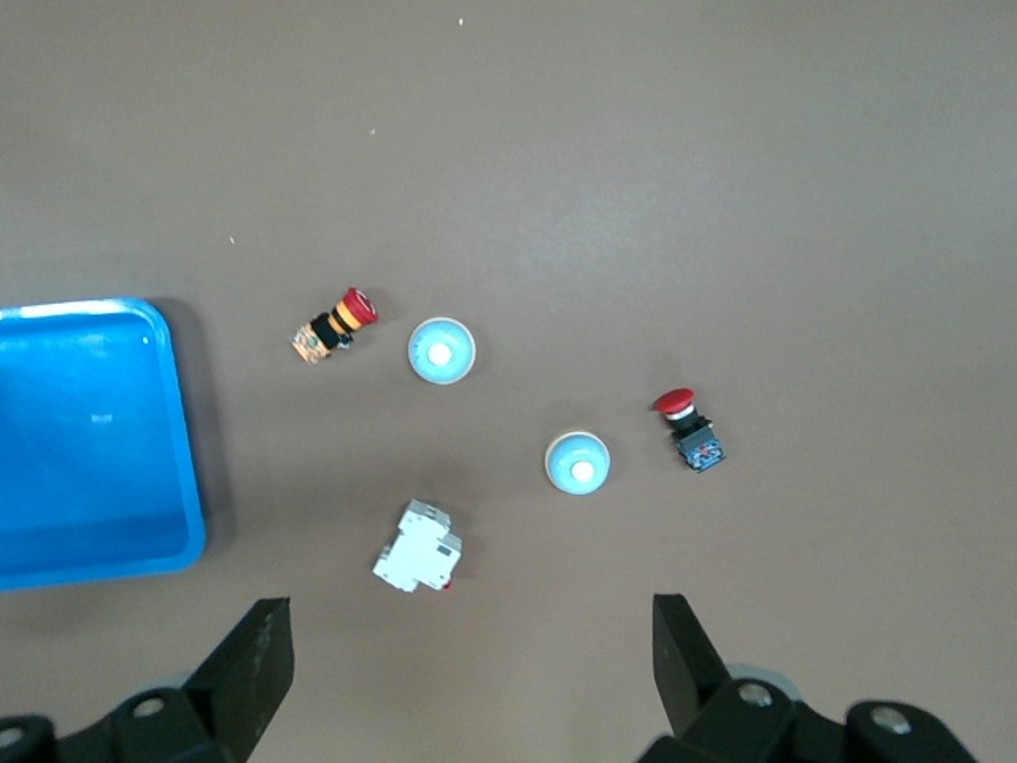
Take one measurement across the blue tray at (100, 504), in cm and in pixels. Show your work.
Real span ≈ 26.1 cm
Edges: (79, 303), (104, 577)
Apparent span = √((104 − 79)² + (577 − 303)²) = 275 px
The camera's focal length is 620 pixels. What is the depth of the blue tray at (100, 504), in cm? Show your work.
Depth = focal length × real span ÷ apparent span = 620 × 26.1 ÷ 275 = 58.8 cm
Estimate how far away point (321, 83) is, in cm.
55.8
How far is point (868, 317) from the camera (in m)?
0.607
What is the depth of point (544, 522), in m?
0.627
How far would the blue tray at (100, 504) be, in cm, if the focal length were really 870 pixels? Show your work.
Depth = focal length × real span ÷ apparent span = 870 × 26.1 ÷ 275 = 82.6 cm
